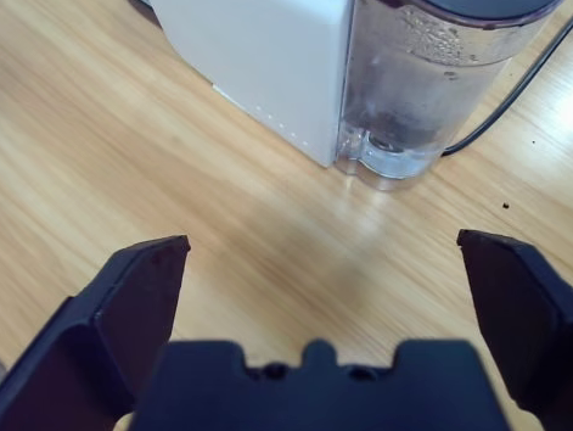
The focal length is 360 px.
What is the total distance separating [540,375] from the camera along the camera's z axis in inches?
2.85

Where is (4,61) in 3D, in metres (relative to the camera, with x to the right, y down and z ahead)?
(-0.249, -0.135, 0.352)

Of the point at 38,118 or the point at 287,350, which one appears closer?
the point at 287,350

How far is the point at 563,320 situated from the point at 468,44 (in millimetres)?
117

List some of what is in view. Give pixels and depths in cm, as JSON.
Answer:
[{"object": "white coffee machine", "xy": [260, 20], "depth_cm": 20.4}]

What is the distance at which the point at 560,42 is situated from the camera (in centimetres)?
32.0

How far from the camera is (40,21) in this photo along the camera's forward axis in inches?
14.32

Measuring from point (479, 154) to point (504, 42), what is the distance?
0.171 metres

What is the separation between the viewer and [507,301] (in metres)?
0.086

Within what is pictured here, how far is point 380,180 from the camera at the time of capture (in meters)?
0.280

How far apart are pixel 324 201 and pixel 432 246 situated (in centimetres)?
9.2

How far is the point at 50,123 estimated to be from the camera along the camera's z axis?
1.076ft

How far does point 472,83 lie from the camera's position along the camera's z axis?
169 millimetres

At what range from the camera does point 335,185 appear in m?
0.295

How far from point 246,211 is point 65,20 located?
0.251 m

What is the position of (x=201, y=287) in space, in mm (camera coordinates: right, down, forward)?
(-64, 55, 275)

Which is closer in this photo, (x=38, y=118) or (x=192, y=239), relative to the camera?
(x=192, y=239)

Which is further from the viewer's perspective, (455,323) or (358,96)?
(455,323)
